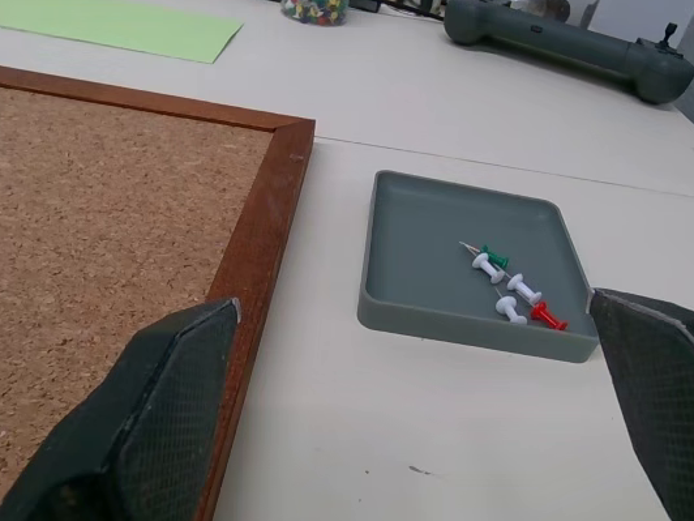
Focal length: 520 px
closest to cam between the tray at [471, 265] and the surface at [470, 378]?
the surface at [470, 378]
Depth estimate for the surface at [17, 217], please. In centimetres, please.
18.7 cm
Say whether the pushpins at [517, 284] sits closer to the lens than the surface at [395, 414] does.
no
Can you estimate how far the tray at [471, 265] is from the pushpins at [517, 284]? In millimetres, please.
21 mm
